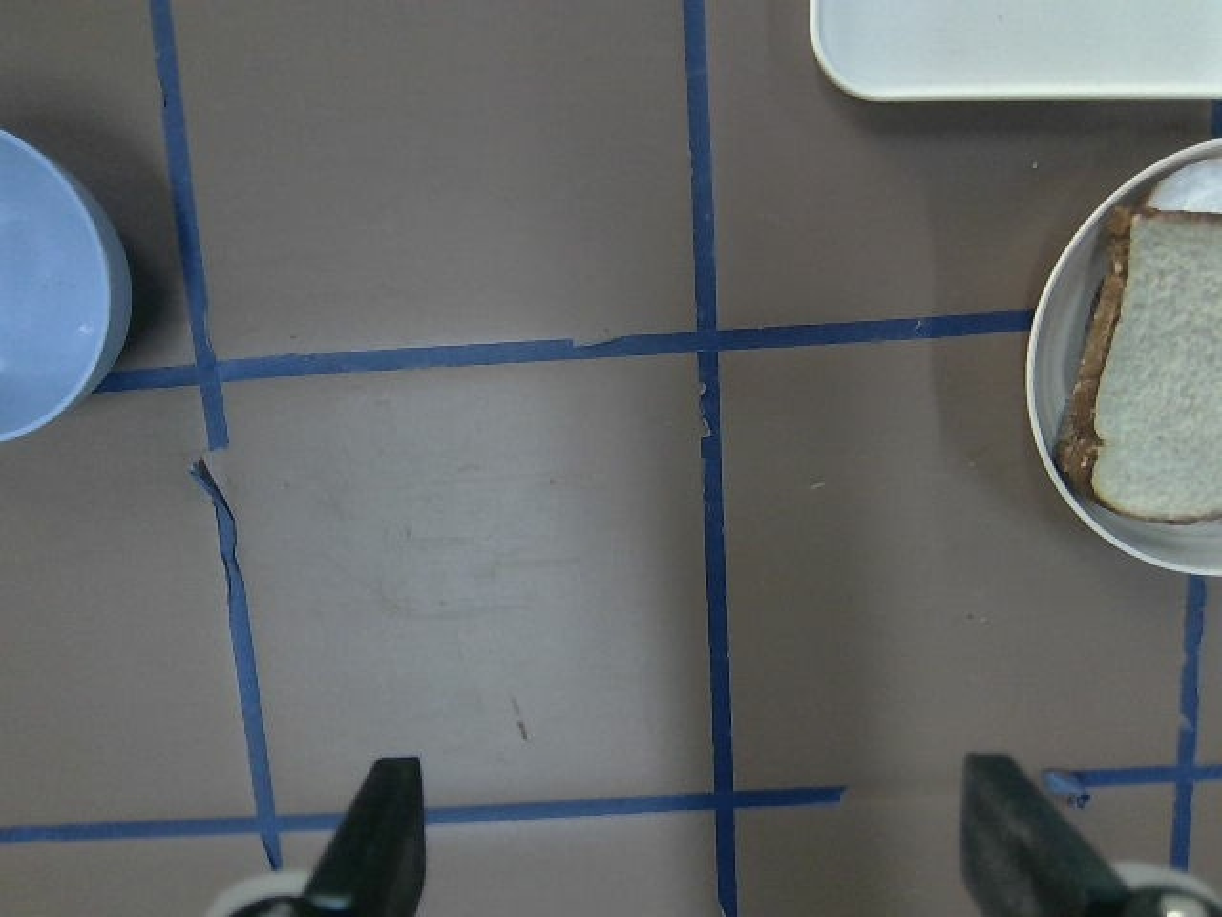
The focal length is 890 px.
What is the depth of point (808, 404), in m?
0.428
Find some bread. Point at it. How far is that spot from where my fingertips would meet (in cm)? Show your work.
Where the fingertips would meet: pixel (684, 779), depth ~ 16.0 cm
Bread: pixel (1138, 447), depth ~ 39.9 cm
Forward = object depth - fingertip depth = 39.9 - 16.0 = 23.9 cm
Right of the fingertips ~ 22.3 cm
Down from the fingertips ~ -6.4 cm
Straight-line distance = sqrt(forward**2 + right**2 + down**2) = sqrt(23.9**2 + 22.3**2 + (-6.4)**2) = 33.3 cm
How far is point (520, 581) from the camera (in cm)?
44.5
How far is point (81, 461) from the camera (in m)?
0.434
